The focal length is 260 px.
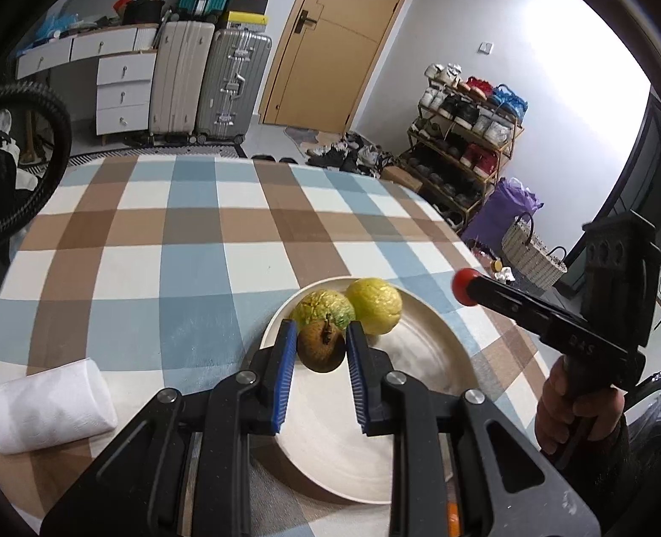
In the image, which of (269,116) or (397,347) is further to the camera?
(269,116)

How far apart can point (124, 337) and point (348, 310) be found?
0.575 ft

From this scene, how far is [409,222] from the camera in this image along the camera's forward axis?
0.446 meters

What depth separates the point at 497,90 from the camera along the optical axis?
1.076 m

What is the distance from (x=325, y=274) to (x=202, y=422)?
8.59 inches

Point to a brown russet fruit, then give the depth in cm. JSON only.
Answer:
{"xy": [320, 349], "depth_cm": 12.1}

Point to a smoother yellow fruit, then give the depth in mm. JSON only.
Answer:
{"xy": [375, 305], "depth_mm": 205}

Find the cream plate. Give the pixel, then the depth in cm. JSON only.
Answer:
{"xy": [374, 457], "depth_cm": 15.3}

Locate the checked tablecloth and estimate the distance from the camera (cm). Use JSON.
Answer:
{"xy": [201, 232], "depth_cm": 25.2}

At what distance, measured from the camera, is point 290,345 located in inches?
4.32

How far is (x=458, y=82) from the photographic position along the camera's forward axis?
1.194 metres

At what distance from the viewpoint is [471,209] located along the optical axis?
55.79 inches

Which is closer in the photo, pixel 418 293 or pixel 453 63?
pixel 418 293

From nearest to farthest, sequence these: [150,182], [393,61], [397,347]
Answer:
1. [397,347]
2. [150,182]
3. [393,61]

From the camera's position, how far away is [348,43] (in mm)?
1702

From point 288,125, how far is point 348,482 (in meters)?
2.562

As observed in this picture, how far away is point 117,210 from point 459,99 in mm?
1776

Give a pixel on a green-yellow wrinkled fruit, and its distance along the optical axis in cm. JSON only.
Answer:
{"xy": [324, 307], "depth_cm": 18.2}

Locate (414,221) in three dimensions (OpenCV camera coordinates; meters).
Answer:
(0.154, -0.086, 0.457)

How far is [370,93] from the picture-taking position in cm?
225.4

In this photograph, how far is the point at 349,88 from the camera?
2129mm

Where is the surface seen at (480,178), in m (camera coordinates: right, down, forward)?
(0.897, -0.524, 1.303)

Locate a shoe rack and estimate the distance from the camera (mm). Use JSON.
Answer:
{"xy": [468, 122], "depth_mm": 1240}
